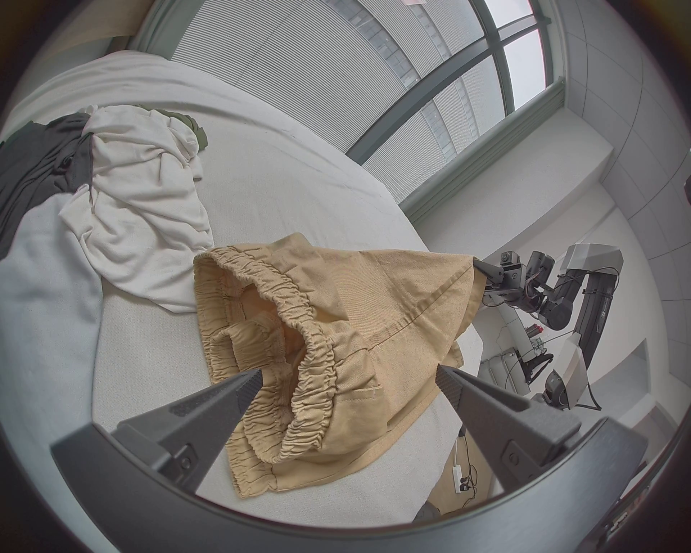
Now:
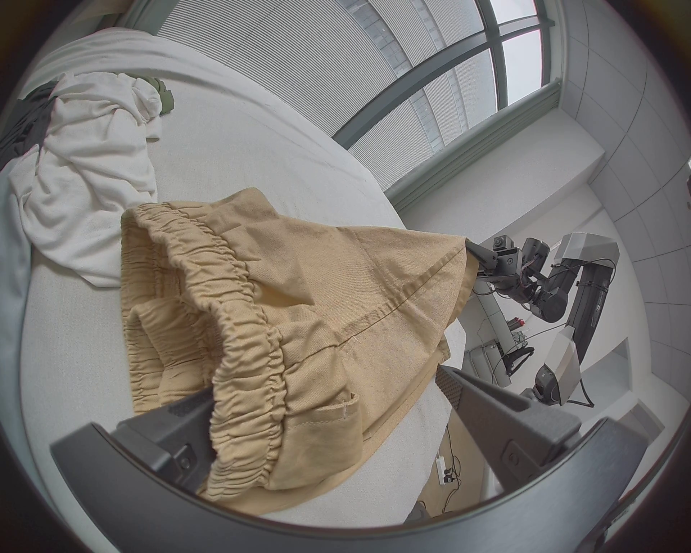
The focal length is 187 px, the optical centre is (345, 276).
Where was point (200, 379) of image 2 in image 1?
[273, 378]
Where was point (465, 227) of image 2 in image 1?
[482, 234]
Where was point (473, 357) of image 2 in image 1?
[492, 365]
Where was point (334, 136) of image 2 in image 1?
[348, 152]
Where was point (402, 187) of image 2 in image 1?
[417, 198]
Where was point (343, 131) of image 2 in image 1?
[357, 146]
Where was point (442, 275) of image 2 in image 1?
[452, 292]
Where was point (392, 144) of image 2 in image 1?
[404, 157]
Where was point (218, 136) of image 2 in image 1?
[251, 171]
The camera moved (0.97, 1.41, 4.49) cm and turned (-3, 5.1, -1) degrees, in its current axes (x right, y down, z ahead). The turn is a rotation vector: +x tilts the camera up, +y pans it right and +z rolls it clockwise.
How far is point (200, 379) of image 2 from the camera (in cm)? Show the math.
In image 1: (273, 378)
Lens distortion: too large to triangulate
Depth by eye: about 7.6 cm
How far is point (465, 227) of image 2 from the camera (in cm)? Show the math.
In image 1: (482, 234)
Lens distortion: too large to triangulate
Depth by eye: about 168.8 cm
